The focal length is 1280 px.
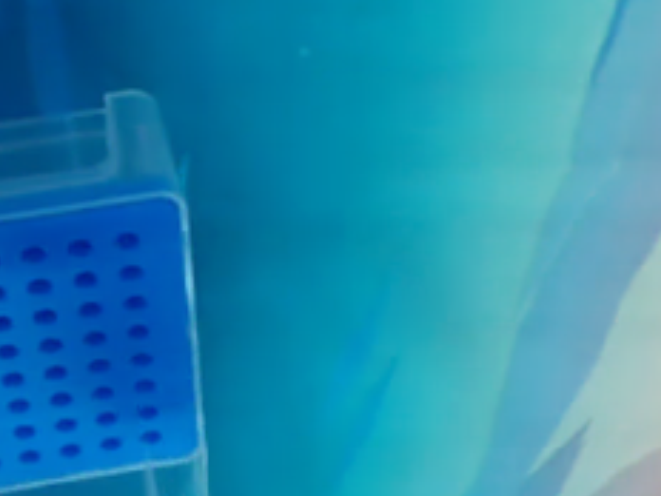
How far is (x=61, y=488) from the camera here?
13.41 inches

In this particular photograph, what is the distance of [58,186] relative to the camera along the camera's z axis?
0.238m

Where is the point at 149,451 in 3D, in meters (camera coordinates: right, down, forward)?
(-0.041, 0.046, 0.290)

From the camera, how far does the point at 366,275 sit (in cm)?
31.6

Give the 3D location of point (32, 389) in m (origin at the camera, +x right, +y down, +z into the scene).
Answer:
(-0.062, 0.030, 0.266)

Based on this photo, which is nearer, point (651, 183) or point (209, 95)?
point (209, 95)

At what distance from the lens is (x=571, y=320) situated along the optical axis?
34.6cm

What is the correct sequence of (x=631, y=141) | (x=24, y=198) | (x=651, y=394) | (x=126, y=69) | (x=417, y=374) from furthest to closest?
1. (x=651, y=394)
2. (x=417, y=374)
3. (x=631, y=141)
4. (x=126, y=69)
5. (x=24, y=198)

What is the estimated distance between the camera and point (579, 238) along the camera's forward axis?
1.066 feet

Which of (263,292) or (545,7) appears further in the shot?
(263,292)

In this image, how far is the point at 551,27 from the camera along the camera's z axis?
0.277 metres

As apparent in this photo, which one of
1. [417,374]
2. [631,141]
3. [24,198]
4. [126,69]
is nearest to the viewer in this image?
[24,198]

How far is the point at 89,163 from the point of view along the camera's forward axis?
0.249 meters

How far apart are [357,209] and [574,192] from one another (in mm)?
53

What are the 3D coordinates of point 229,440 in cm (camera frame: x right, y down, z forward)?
(-2.7, 5.2, 34.9)

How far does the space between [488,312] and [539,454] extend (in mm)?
69

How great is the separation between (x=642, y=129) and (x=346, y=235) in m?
0.071

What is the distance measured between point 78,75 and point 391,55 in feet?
0.216

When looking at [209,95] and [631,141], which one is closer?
[209,95]

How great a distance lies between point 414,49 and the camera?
272mm

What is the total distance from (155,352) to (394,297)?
0.078 metres

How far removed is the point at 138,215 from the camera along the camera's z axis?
23.8 cm

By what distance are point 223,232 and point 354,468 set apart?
0.344 ft
